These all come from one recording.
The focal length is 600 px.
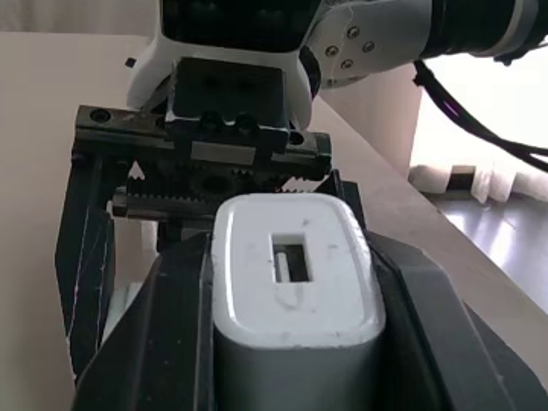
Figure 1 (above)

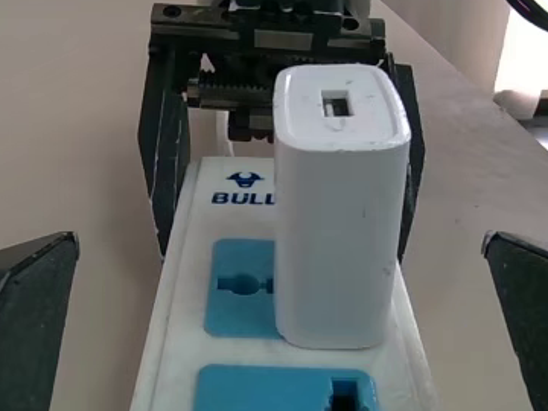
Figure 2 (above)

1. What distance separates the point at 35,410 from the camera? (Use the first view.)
about 6.8 inches
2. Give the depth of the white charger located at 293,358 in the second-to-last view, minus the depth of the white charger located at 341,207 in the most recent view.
-1.6 inches
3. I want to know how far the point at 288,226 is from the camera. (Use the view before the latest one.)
about 3.7 inches
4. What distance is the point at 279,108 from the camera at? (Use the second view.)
about 4.7 inches
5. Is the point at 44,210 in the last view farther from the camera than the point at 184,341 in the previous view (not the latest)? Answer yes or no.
yes
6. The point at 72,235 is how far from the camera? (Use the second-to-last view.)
about 6.5 inches
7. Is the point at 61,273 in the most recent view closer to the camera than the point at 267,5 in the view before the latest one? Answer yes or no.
yes
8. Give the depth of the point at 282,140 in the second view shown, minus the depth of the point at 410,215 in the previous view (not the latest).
-8.1 inches
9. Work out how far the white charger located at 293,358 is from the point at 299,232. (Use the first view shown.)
about 0.9 inches
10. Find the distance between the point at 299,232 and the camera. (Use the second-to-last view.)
about 3.6 inches
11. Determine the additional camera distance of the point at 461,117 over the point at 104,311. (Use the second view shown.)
about 5.0 inches
